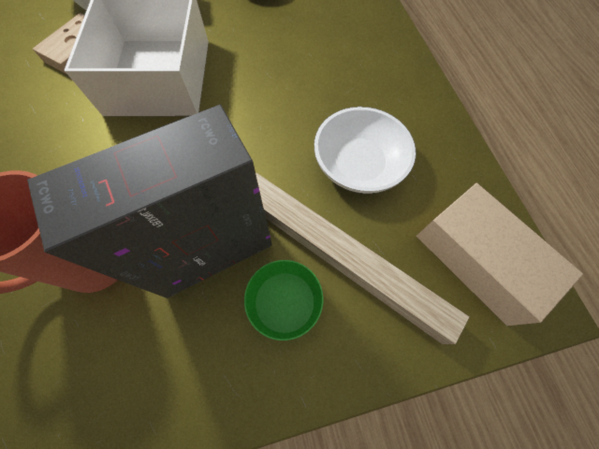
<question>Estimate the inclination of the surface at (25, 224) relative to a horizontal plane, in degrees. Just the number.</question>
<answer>90</answer>
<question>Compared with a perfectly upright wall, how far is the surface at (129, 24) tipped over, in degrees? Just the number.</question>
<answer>0</answer>
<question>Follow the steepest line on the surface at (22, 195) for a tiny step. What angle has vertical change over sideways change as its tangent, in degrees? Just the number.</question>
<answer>90</answer>
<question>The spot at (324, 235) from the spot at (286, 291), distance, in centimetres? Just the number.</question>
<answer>6</answer>
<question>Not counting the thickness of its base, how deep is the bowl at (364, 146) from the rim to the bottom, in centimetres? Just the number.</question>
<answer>2</answer>
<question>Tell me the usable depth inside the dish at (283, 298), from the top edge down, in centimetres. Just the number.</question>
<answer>2</answer>
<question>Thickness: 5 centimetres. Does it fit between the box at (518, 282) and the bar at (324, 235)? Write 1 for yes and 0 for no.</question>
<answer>0</answer>
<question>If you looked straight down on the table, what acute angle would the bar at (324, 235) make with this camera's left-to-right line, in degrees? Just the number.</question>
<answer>37</answer>
